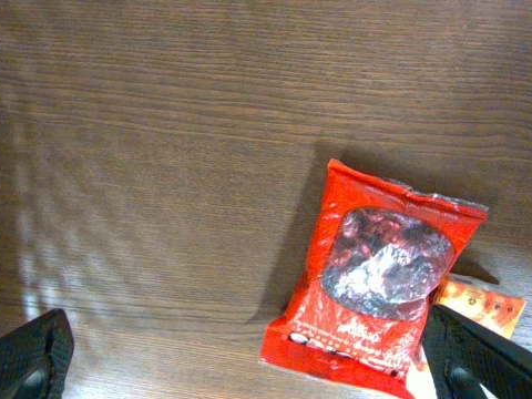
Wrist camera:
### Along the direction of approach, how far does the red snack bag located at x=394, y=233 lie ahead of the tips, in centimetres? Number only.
14.1

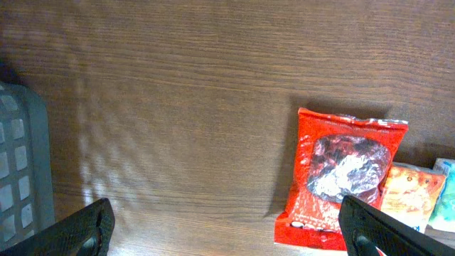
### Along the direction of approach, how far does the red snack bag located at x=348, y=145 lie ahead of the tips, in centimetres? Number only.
13.9

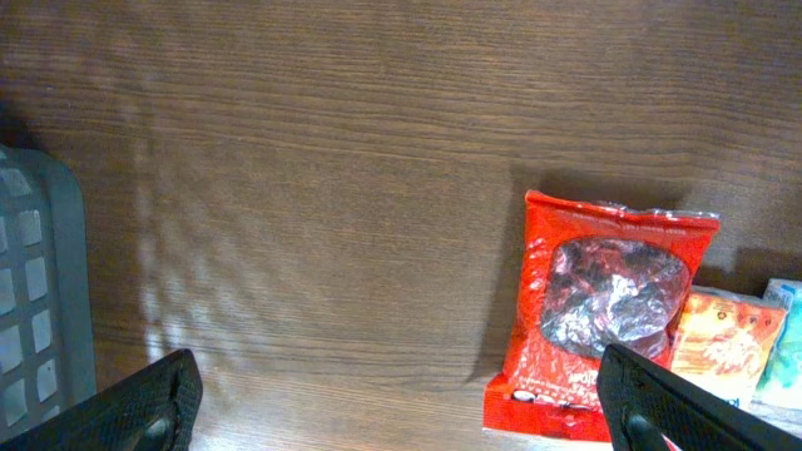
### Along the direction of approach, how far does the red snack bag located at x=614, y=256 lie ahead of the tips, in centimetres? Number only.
13.9

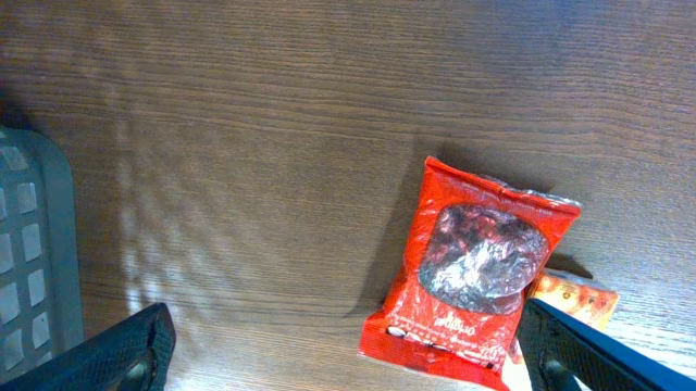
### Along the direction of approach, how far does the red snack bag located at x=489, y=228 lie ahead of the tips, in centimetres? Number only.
14.1

